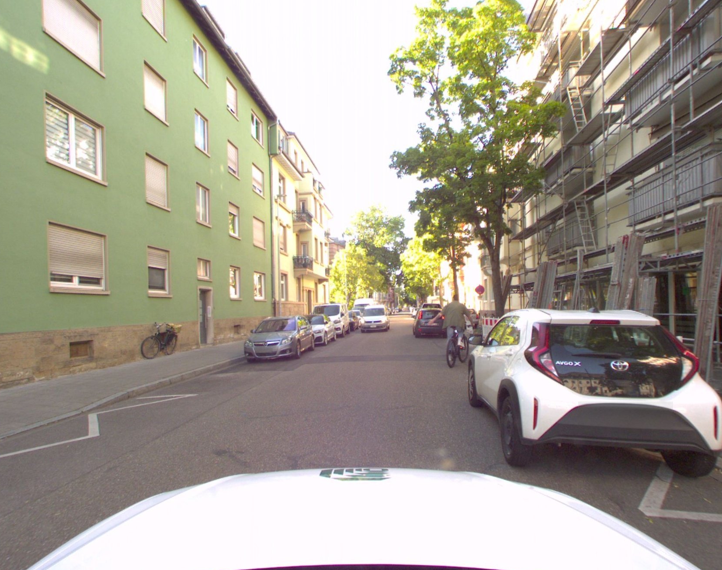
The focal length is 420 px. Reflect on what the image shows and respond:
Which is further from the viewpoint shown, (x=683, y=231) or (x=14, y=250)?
(x=683, y=231)

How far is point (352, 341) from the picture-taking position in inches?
780

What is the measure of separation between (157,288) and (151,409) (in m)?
7.90

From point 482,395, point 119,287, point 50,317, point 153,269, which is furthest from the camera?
point 153,269

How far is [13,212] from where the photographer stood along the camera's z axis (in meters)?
8.68

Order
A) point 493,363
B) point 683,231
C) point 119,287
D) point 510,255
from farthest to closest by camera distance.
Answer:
point 510,255 > point 119,287 > point 683,231 > point 493,363

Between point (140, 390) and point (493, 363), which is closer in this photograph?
point (493, 363)

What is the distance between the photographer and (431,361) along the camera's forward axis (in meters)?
11.5

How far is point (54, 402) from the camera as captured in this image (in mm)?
7392

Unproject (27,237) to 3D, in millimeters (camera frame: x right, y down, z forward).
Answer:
(-7273, -1008, 8995)

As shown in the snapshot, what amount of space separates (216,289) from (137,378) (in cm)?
878

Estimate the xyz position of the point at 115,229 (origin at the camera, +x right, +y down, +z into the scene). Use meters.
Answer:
(-7.00, -1.53, 11.83)

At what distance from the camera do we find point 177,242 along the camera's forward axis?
15.1 meters

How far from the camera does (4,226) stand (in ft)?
27.8

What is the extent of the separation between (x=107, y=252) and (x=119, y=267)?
588mm

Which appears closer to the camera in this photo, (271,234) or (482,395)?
(482,395)

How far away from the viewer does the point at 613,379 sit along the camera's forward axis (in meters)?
3.65

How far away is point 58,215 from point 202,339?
8.22 meters

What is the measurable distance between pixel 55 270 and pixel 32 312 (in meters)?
1.22

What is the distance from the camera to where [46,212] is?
9.52 meters

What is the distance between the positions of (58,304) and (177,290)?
523 centimetres

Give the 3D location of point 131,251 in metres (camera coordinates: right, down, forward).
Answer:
(-6.92, -0.98, 12.45)

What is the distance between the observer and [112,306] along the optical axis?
1152 centimetres
